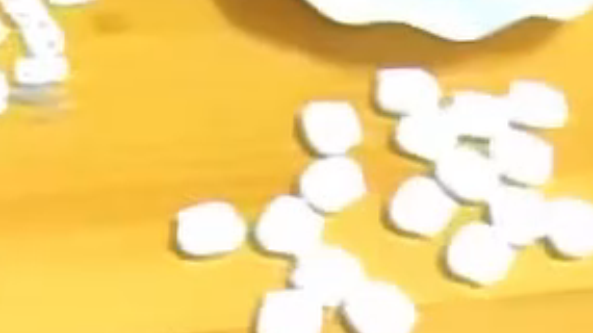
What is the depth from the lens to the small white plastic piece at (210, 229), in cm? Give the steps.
Opposite edges: (173, 229), (248, 229)
True span parallel to the image plane ~ 2.6 cm
Span in the image = 248 - 173 = 75 px
Focal length ~ 1420 px
Depth = focal length * true span / span in the image = 1420 * 2.6 / 75 = 49.2 cm
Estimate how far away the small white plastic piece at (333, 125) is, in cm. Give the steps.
Opposite edges: (297, 128), (362, 128)
True span parallel to the image plane ~ 2.4 cm
Span in the image = 362 - 297 = 65 px
Depth = focal length * true span / span in the image = 1420 * 2.4 / 65 = 52.4 cm
